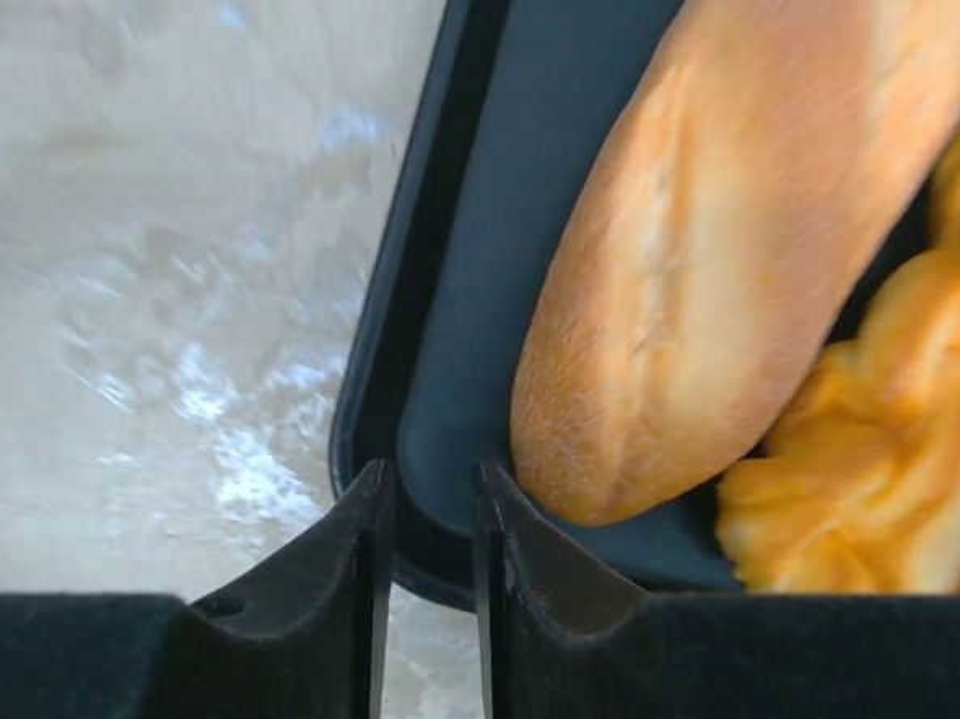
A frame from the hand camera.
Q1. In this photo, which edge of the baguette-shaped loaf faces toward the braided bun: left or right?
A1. right

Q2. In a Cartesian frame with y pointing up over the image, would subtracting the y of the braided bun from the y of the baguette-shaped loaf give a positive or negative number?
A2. positive

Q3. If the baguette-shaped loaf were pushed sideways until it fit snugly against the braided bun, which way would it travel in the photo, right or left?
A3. right

